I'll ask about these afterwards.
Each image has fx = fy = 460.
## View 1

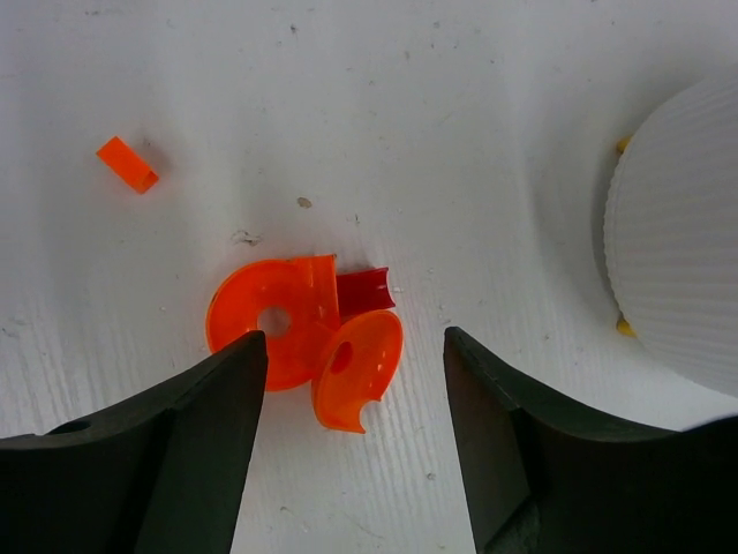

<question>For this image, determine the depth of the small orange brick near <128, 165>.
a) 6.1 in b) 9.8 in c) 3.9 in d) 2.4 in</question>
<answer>a</answer>
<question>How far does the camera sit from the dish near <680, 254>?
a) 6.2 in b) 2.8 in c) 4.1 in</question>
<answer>a</answer>
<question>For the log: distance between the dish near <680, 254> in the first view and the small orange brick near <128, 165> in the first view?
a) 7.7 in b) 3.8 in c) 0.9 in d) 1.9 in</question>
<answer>a</answer>
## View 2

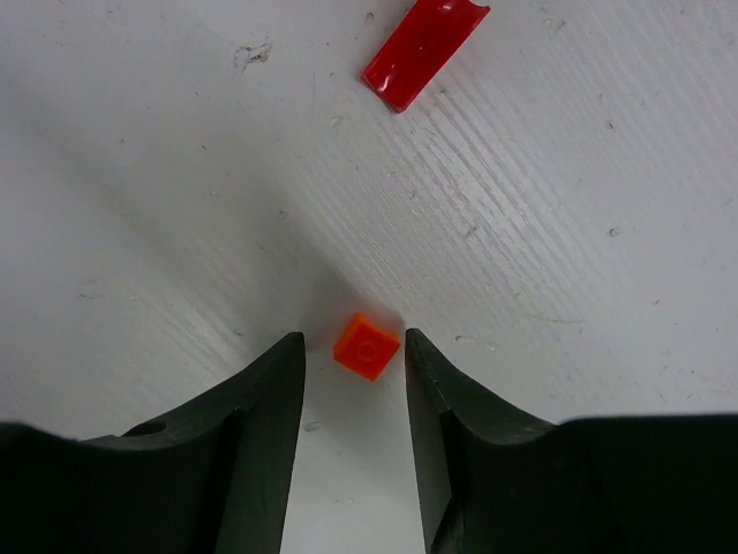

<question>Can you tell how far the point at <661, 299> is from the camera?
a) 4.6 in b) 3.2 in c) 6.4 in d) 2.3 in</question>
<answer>c</answer>
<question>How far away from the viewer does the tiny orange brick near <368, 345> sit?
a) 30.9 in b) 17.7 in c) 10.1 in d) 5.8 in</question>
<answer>d</answer>
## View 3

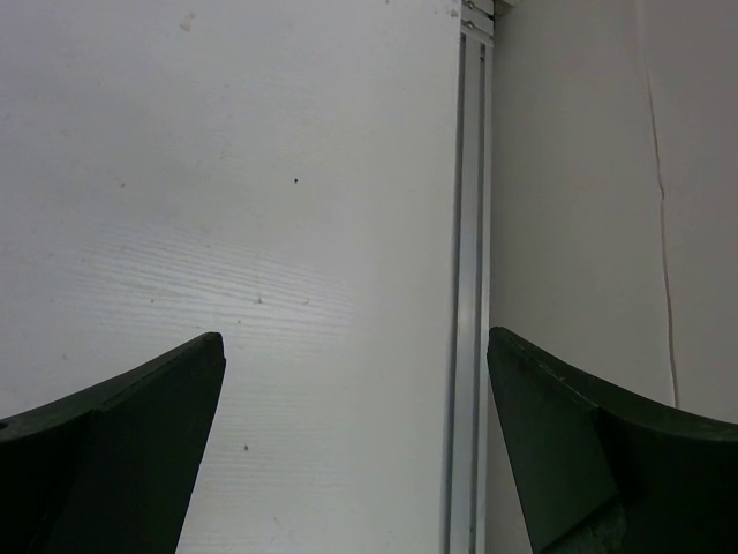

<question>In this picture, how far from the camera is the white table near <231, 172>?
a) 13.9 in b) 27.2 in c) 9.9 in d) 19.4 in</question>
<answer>a</answer>
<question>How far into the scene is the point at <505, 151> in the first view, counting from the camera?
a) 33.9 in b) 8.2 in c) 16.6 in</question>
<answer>b</answer>
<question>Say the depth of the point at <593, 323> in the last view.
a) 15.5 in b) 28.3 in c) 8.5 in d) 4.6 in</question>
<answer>a</answer>
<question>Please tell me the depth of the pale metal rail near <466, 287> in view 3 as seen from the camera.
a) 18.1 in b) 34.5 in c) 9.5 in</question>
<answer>a</answer>
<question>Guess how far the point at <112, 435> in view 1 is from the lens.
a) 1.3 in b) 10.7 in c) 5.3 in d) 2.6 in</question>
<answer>d</answer>
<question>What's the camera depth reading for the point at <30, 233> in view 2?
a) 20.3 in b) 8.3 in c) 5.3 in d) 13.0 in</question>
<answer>c</answer>
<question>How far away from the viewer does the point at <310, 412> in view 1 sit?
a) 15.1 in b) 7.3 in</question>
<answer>b</answer>
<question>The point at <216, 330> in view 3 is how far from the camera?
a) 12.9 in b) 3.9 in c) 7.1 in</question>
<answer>a</answer>
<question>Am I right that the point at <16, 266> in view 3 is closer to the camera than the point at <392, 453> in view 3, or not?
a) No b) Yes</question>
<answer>b</answer>
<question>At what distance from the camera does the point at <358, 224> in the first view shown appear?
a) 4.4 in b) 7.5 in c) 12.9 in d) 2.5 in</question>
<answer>b</answer>
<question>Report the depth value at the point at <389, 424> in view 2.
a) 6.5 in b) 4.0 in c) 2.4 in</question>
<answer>a</answer>
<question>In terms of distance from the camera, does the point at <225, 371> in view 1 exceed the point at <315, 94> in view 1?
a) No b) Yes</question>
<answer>a</answer>
